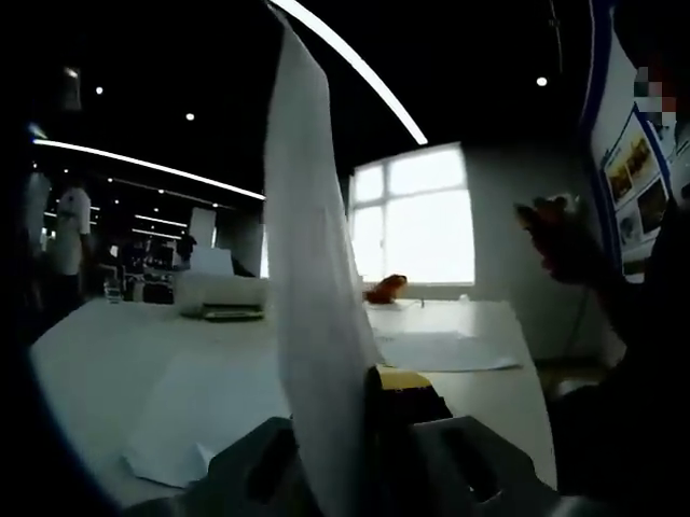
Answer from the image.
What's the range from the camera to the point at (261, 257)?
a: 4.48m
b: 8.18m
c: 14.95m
a
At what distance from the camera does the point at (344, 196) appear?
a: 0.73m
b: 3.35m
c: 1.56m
b
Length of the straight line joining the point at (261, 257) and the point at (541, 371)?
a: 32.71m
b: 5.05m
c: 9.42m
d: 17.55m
b
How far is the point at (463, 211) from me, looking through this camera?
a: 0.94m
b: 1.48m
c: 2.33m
c
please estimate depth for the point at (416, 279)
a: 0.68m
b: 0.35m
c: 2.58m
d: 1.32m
c
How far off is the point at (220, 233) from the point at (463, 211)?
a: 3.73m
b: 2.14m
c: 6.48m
c
